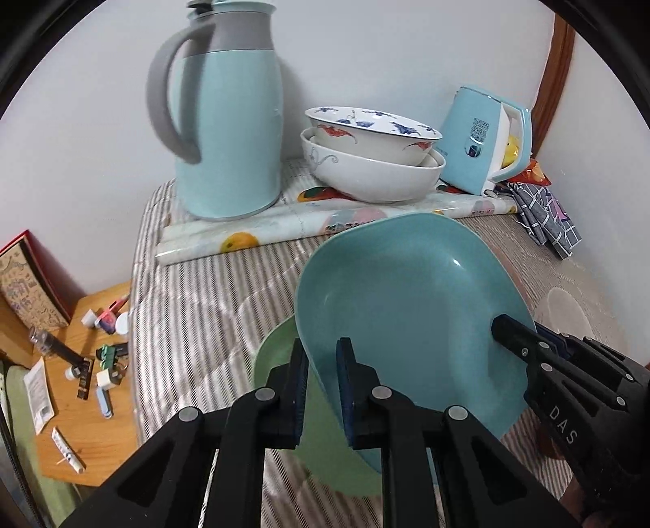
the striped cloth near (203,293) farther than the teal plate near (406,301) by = 0.055 meters
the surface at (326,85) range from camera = 0.288 meters
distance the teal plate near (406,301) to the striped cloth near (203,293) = 0.169 meters
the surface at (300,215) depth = 0.248 meters
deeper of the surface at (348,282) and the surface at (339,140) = the surface at (339,140)
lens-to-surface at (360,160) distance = 0.228 meters
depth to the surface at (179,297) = 0.200 meters
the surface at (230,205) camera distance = 0.246 meters
